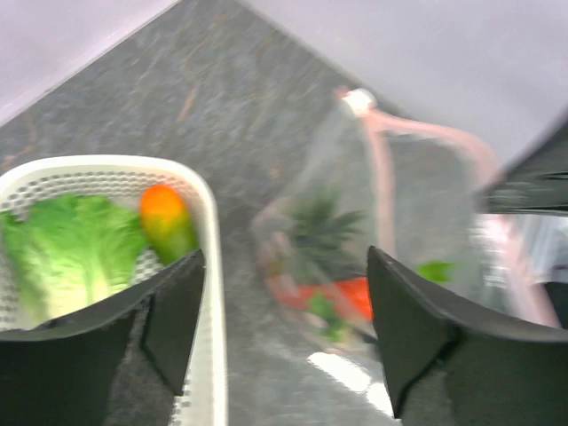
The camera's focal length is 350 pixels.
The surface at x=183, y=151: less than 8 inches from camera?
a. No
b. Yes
a

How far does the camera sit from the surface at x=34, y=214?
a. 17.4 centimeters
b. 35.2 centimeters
b

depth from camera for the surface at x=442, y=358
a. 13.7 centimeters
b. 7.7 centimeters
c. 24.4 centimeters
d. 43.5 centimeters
b

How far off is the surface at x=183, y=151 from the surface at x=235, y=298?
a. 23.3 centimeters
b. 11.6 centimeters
a

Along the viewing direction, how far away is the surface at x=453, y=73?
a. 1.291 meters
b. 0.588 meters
b

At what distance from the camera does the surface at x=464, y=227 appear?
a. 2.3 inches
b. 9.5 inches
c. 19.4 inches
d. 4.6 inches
b

